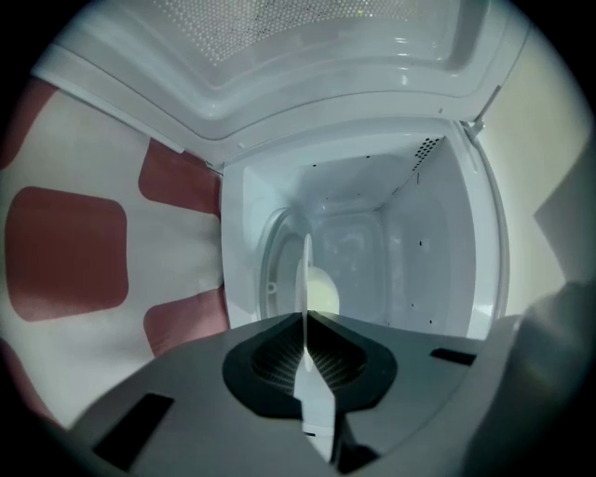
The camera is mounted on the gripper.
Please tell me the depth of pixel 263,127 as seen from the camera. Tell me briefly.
Estimated at 8 centimetres.
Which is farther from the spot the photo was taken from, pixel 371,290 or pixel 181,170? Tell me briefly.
Pixel 371,290 is the farther one.
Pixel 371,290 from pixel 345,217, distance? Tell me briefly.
About 19 centimetres apart.
